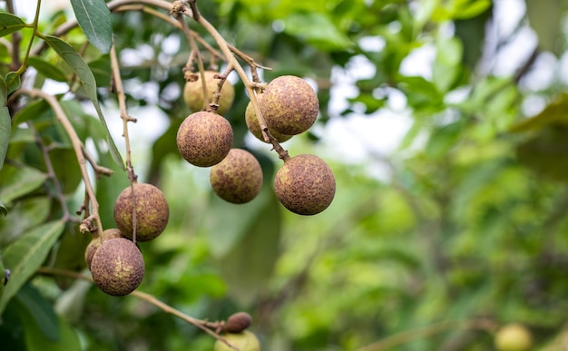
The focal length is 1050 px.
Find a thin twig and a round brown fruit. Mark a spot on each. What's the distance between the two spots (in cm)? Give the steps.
Thin twig: at (124, 132), depth ≈ 45.0 cm
Round brown fruit: at (117, 267), depth ≈ 41.9 cm
Offset across the image ≈ 5.5 cm
Depth offset = 45.0 − 41.9 = 3.1 cm
Total distance = √(offset across the image² + depth offset²) = √(5.5² + 3.1²) = 6.3 cm
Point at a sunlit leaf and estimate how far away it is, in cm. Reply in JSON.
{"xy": [86, 83], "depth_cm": 44.3}
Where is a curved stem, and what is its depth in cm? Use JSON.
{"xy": [77, 152], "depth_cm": 46.4}
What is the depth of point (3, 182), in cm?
56.8
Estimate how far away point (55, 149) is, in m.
0.602
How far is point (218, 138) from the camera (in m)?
0.433
